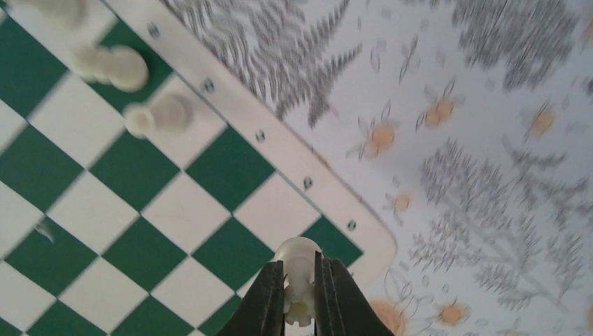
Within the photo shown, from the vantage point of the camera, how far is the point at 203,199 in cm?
17.1

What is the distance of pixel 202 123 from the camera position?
161 mm

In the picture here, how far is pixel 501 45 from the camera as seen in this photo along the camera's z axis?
161 millimetres

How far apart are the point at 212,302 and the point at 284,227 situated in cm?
6.8

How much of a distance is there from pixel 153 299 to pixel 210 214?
2.67 inches

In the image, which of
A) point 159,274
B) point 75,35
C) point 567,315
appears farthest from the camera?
point 567,315

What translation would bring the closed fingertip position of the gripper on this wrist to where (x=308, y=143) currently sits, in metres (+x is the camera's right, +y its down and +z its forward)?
(0.004, -0.049, 0.073)

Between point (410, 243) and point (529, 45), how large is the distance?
0.420ft

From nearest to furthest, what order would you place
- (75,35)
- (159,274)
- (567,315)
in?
(75,35), (159,274), (567,315)

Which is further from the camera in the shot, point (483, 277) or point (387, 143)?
point (483, 277)

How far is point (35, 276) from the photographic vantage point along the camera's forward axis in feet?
0.578

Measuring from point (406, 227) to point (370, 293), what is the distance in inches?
1.95

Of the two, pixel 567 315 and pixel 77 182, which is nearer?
pixel 77 182

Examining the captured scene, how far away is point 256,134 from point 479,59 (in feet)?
0.421

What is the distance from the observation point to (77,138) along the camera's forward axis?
16.0cm

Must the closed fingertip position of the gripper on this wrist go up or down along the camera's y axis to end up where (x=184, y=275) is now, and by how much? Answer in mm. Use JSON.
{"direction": "down", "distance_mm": 30}

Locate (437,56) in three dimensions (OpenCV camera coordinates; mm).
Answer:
(75, -61, 160)

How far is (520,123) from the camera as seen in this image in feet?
0.562

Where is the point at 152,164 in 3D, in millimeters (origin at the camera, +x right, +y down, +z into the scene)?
(-80, -3, 165)

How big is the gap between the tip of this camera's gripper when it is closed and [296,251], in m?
0.011

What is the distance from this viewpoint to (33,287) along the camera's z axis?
178mm

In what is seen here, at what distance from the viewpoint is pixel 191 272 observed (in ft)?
0.594

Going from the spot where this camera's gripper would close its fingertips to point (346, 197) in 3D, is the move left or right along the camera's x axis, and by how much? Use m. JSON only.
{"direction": "right", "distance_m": 0.026}

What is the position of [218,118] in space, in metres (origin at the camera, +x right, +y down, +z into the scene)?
(-0.043, -0.028, 0.161)

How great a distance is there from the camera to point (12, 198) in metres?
0.165

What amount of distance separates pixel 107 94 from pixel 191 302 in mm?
130
